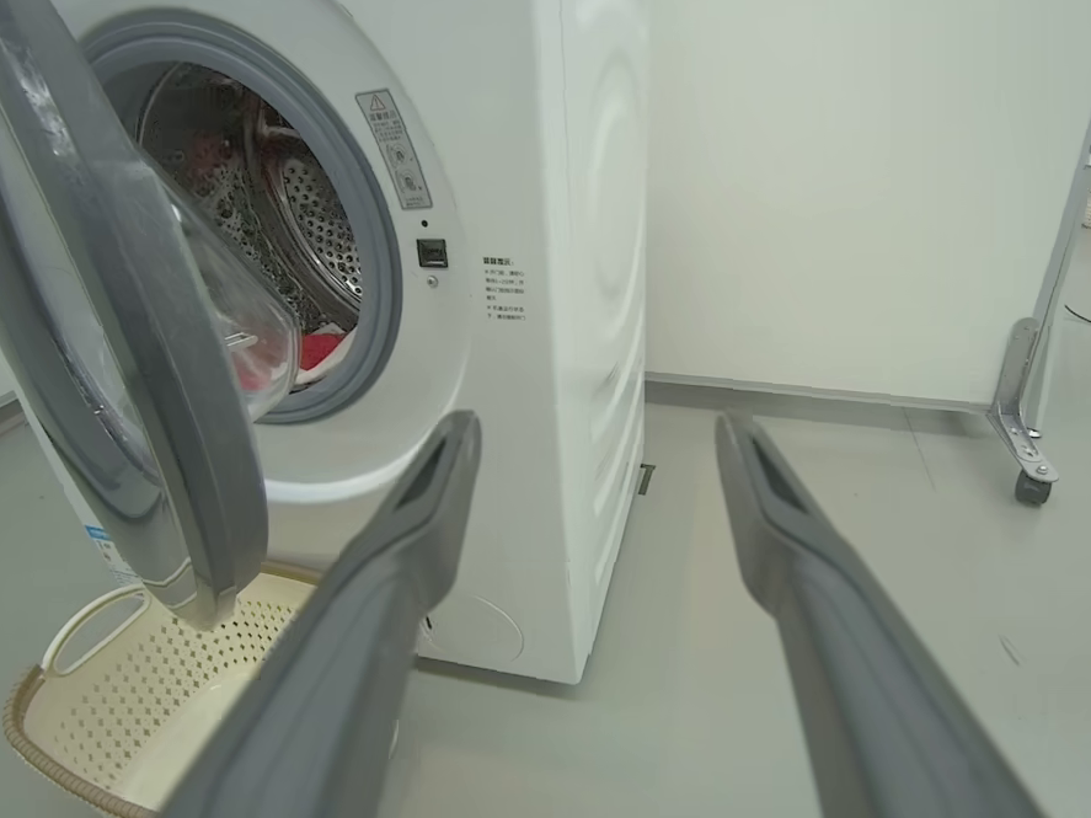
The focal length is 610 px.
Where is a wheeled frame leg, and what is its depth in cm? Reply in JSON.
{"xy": [1032, 490], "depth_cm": 86.3}
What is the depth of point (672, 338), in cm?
103.1
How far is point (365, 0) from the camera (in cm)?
34.5
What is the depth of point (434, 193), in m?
0.409
